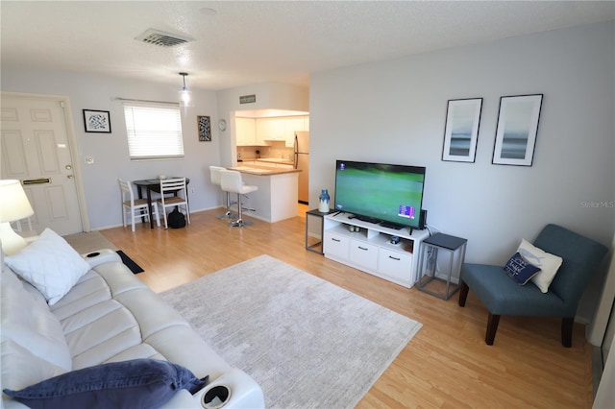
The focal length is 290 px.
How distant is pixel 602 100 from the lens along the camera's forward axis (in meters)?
2.30

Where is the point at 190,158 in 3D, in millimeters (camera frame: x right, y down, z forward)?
(-2335, -913, 5898)

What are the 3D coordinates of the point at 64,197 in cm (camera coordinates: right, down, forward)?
(-376, -11, 457)

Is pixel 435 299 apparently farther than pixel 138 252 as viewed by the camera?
No

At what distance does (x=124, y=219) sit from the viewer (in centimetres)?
513

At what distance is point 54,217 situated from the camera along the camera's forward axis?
4.51 meters

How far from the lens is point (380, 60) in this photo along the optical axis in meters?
3.44

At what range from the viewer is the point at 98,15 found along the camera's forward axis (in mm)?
2230

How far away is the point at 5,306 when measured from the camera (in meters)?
1.39

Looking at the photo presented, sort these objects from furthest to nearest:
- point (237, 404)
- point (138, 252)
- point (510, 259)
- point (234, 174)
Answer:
point (234, 174), point (138, 252), point (510, 259), point (237, 404)

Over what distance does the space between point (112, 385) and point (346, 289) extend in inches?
95.6

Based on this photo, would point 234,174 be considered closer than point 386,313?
No

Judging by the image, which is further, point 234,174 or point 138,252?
point 234,174

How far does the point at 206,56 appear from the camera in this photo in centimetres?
332

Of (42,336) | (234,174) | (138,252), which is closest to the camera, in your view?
(42,336)

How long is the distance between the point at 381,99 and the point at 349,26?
124 cm

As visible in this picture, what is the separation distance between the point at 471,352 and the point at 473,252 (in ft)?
3.86

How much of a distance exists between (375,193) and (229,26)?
2216 millimetres

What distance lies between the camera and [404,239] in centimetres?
348

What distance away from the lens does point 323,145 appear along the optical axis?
4238mm

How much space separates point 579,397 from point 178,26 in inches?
154

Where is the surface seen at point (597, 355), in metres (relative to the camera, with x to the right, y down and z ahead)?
(2.19, 1.14, 2.23)

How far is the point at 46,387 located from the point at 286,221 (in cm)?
465
